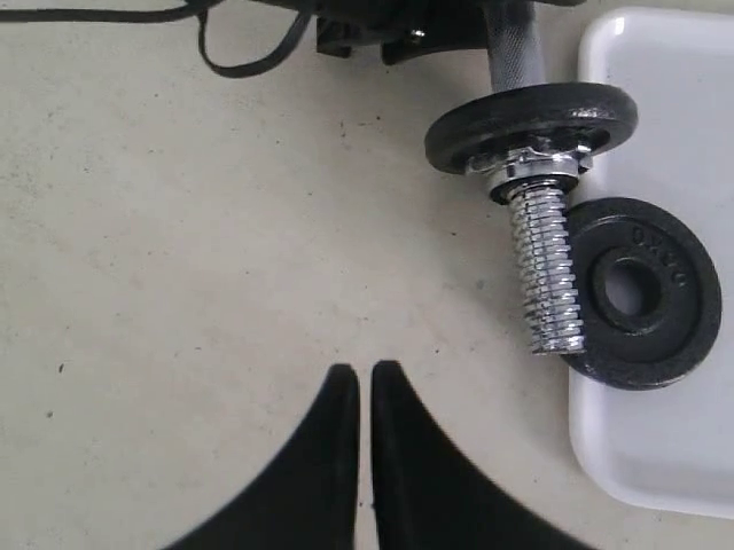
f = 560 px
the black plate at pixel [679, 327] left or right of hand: right
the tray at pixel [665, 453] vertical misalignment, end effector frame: 0.113 metres down
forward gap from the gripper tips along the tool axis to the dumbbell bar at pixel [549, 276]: 0.106 metres
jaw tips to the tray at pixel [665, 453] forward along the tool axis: 0.118 metres
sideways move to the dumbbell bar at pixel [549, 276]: 0.075 metres to the right
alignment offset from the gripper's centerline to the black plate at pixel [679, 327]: 0.150 metres to the right / 0.056 metres down
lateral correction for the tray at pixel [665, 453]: right
